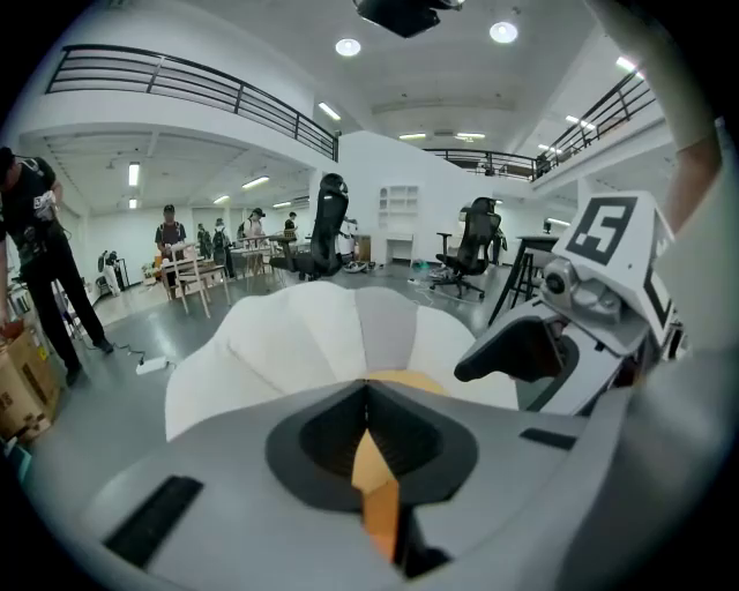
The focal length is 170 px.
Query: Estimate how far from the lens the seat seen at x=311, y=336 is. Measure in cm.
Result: 49.6 centimeters.
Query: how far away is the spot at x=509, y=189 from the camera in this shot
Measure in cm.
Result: 389.5 centimeters.
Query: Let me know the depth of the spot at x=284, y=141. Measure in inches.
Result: 102.2 inches.
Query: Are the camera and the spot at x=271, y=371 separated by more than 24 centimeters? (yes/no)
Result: Yes.
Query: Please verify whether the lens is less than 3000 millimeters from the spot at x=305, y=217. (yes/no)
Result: No.
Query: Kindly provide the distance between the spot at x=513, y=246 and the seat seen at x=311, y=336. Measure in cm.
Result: 706.8 centimeters.
